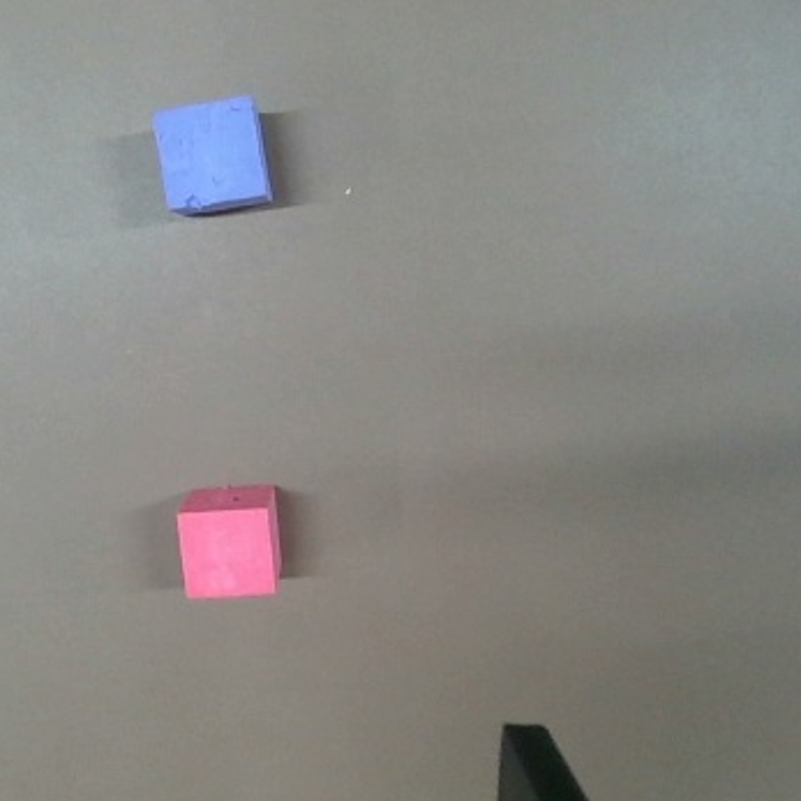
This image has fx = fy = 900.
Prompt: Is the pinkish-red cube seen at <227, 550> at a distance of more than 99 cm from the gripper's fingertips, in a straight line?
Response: no

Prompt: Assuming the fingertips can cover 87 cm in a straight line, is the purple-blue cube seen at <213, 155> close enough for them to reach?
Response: yes

